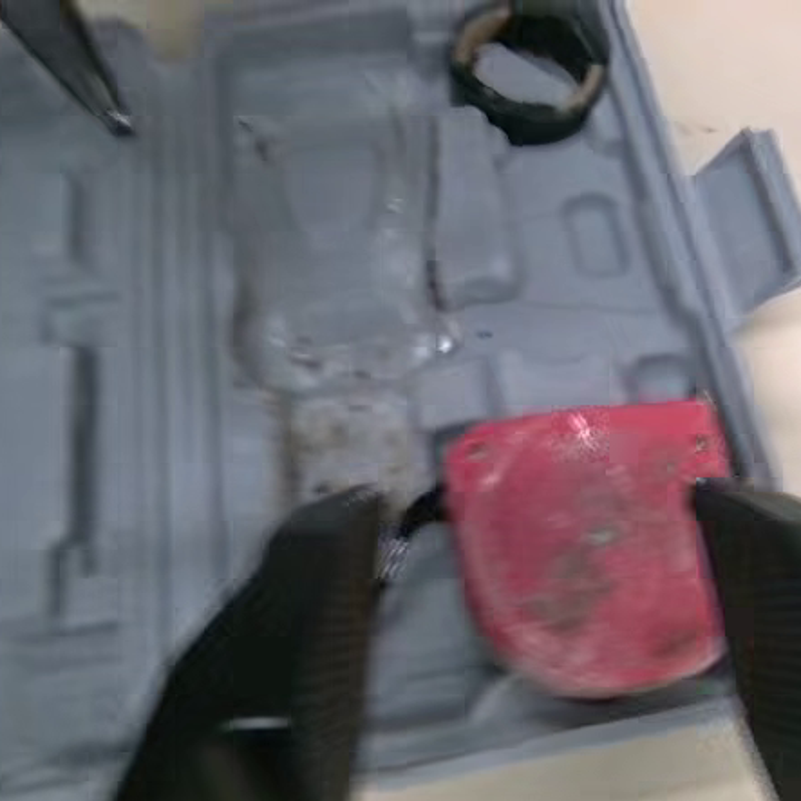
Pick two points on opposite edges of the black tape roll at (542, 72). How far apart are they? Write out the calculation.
Actual span ≈ 4.3 cm
Edges: (452, 72), (606, 72)
Span in the image = 606 − 452 = 154 px
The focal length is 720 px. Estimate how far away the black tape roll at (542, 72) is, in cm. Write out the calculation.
Distance from the camera = focal length × actual span / span in the image = 720 × 4.3 / 154 = 20.1 cm
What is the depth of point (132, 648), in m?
0.15
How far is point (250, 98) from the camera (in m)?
0.20
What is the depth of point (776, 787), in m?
0.08
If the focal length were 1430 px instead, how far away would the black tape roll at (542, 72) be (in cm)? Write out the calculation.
Distance from the camera = focal length × actual span / span in the image = 1430 × 4.3 / 154 = 39.9 cm
